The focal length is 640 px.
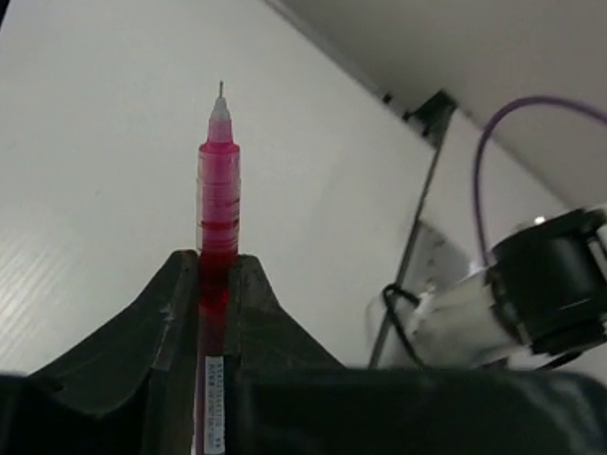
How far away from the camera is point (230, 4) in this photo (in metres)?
0.602

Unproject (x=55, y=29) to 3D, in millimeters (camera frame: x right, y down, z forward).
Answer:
(-189, -151, 459)

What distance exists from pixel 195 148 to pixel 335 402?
468mm

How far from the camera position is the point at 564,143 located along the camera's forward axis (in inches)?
29.22

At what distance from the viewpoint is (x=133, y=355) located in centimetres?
8.6

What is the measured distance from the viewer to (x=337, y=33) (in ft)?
2.391

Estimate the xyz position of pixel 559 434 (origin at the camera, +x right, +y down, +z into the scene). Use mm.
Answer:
(13, 11, 34)

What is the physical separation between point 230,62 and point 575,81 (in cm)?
37.4

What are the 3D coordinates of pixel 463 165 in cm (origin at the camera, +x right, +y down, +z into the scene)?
(17.1, -6.7, 70.0)

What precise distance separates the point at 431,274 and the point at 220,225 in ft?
1.497

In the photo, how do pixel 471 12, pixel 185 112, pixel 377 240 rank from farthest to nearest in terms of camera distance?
pixel 471 12
pixel 377 240
pixel 185 112

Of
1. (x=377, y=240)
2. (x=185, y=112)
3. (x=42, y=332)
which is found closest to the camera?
(x=42, y=332)

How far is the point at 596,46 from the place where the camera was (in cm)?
65.9

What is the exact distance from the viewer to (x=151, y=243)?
42.5 cm

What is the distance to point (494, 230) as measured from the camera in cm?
67.5

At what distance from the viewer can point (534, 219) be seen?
736mm

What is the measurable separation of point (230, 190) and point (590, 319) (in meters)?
0.344

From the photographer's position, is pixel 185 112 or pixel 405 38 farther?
pixel 405 38

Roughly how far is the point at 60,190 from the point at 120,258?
0.060 m

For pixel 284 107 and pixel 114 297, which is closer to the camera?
pixel 114 297

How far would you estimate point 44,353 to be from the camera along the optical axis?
34.9 cm

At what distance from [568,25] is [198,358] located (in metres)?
0.626
